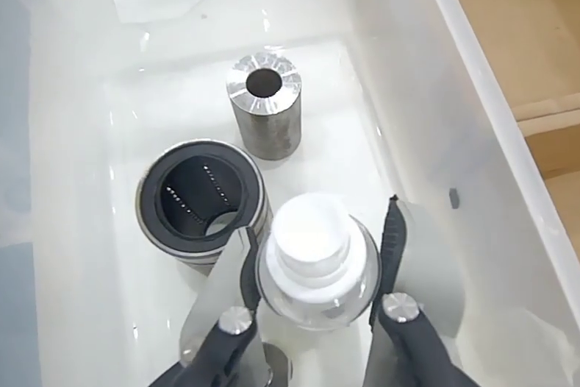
In a coordinate system for this image where y increases upward, would the black-lined bearing get a higher y value than the white cap near (316, 248)? yes
On a mirror-reversed display of this view, which side of the white cap near (316, 248) would the black-lined bearing show up on, left or right? right
Numbering the items starting from the image's left edge, which gets number 1, the white cap near (316, 248) or the black-lined bearing? the black-lined bearing
In OpenGL-style texture coordinates with v = 0 at the bottom of the image, which has the greater v, the white cap near (316, 248) or the metal cylinder near (264, 83)? the metal cylinder
